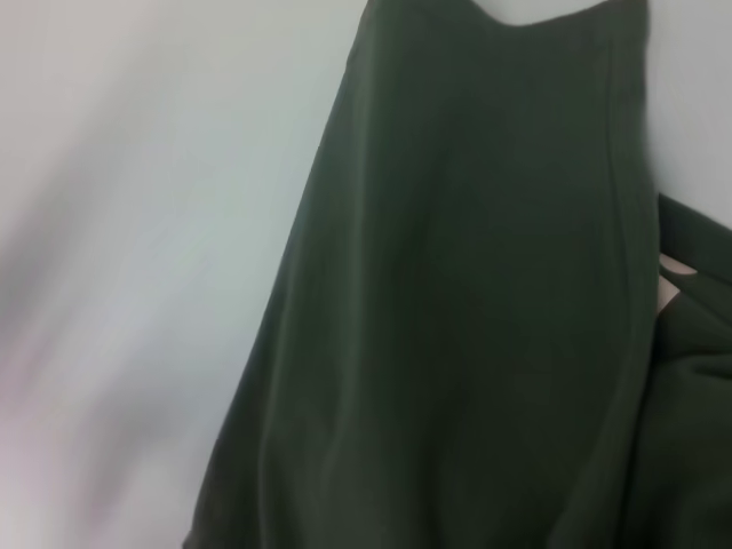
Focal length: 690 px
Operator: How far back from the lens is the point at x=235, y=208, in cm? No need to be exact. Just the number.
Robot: 35
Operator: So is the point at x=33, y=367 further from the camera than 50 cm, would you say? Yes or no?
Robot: no
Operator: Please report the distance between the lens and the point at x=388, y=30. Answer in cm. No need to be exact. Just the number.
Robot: 31
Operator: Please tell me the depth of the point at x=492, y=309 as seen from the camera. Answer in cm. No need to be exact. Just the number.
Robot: 26
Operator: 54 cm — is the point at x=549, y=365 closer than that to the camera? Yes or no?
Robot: yes
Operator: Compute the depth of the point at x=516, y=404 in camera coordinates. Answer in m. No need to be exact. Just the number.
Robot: 0.25
